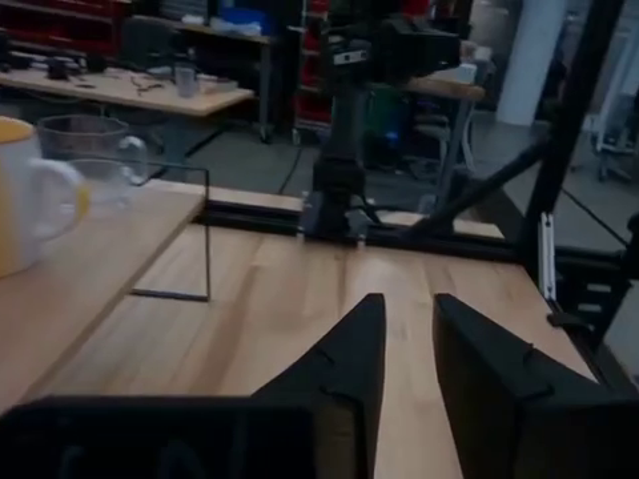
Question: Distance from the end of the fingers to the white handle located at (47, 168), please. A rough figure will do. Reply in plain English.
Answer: About 13 inches straight-line.

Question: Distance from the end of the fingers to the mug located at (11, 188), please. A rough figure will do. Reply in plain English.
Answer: About 13 inches straight-line.

